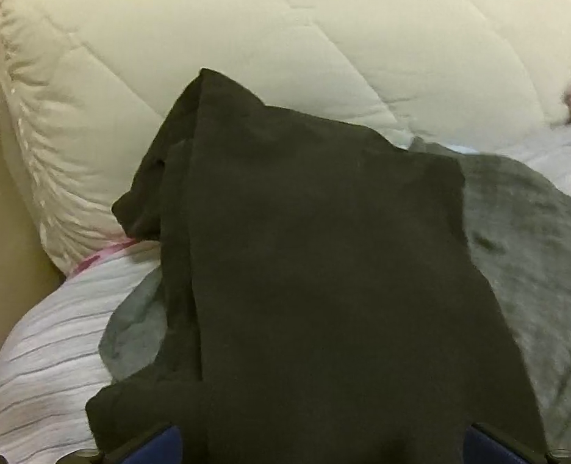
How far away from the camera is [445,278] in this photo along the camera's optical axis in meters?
0.27

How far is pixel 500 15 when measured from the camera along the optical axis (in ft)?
1.50

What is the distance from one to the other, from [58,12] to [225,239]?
0.32 m

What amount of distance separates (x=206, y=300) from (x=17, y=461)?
193mm

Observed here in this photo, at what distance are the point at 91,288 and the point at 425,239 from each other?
29.9 centimetres

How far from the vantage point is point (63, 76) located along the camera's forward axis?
1.314 ft

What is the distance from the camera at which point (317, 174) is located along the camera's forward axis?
1.076ft

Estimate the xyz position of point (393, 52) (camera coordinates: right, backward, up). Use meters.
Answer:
(0.107, -0.442, 0.191)

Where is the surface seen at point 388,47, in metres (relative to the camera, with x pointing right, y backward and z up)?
(0.102, -0.439, 0.195)

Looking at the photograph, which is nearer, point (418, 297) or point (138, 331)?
point (418, 297)

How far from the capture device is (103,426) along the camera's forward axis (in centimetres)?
21.6

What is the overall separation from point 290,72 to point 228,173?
0.17m

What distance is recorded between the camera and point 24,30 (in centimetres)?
38.0

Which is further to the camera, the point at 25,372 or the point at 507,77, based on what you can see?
the point at 507,77

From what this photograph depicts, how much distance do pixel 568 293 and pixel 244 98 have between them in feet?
1.02

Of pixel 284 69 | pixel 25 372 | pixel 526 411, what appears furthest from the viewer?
pixel 284 69

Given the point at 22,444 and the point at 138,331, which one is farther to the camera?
the point at 138,331

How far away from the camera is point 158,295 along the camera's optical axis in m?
0.37

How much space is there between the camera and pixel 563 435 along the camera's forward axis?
0.20 metres

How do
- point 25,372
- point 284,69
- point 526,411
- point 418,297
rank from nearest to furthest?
point 526,411, point 418,297, point 25,372, point 284,69

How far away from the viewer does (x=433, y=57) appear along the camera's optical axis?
451mm

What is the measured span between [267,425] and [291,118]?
0.27 metres

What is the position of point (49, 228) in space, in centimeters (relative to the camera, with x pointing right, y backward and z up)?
(-30.1, -53.0, 1.6)
